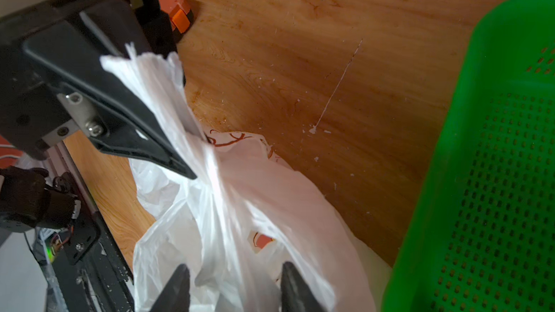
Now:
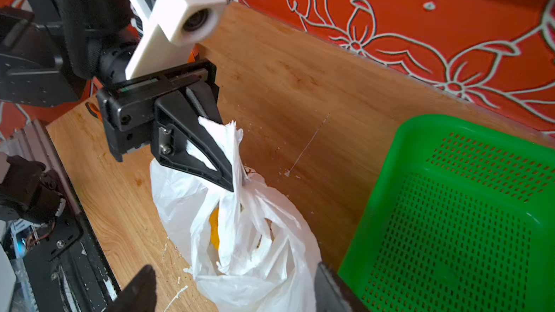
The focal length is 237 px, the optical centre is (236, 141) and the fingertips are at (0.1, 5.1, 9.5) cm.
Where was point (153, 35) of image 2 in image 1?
out of view
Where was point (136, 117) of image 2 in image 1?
[1, 84]
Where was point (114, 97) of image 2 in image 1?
out of view
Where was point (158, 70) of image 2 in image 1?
out of view
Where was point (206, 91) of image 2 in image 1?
[123, 12]
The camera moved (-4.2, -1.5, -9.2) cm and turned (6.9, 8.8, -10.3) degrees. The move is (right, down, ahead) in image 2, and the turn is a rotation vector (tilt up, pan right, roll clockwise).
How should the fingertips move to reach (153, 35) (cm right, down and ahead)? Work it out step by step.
Same point in image 1: out of view, so can't triangulate
Depth ≈ 15.4 cm
Right of the camera ≈ -5.4 cm
Down from the camera ≈ -6.4 cm
From the fingertips = (right, down, depth) - fingertips = (-5.4, -6.4, 15.4) - (0.1, 5.1, 9.5) = (-5.5, -11.5, 5.9) cm
Is that point where the fingertips would close? no
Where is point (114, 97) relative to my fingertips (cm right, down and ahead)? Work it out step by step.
Same point in image 1: out of view, so can't triangulate
Depth ≈ 15.9 cm
Right of the camera ≈ -8.2 cm
Down from the camera ≈ -2.7 cm
From the fingertips = (right, down, depth) - fingertips = (-8.2, -2.7, 15.9) - (0.1, 5.1, 9.5) = (-8.3, -7.8, 6.4) cm
Is that point where the fingertips would close? no
